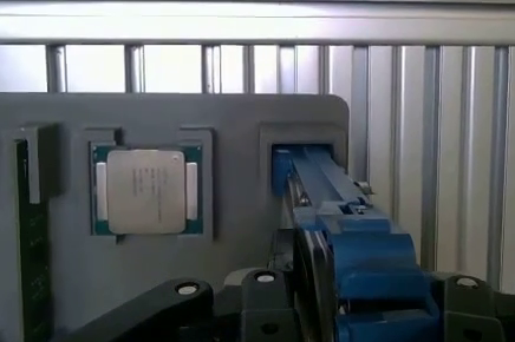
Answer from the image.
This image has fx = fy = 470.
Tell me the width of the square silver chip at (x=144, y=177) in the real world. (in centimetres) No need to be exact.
4 centimetres, roughly.
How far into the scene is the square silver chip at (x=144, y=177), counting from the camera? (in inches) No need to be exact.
About 9 inches from the camera.
